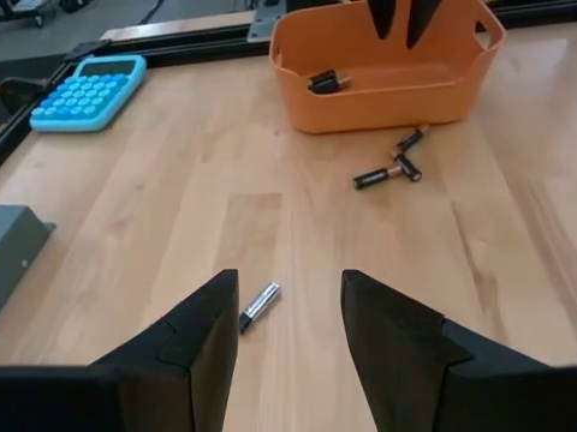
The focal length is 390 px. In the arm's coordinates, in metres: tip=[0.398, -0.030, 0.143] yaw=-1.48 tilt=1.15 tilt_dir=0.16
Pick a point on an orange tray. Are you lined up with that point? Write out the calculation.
Orange tray: pixel (433, 89)
Spot straight below the gripper: below the image
Offset right in the image ≈ 0.127 m
Offset up in the image ≈ 0.261 m
Image right, in the arm's axes = (cos(yaw), sin(yaw)) = (cos(-1.48), sin(-1.48)) = (0.091, -0.996)
Image up, in the arm's axes = (-sin(yaw), cos(yaw)) = (0.996, 0.091)
Move = offset right * image right + offset up * image up = 0.127 * (0.091, -0.996) + 0.261 * (0.996, 0.091) = (0.272, -0.103) m
New position = tip + move = (0.398, -0.030) + (0.272, -0.103) = (0.670, -0.133) m
Length of the move = sqrt(0.272^2 + (-0.103)^2) = 0.291 m
Lined up (within 0.02 m)? 0.291 >= 0.02, so no
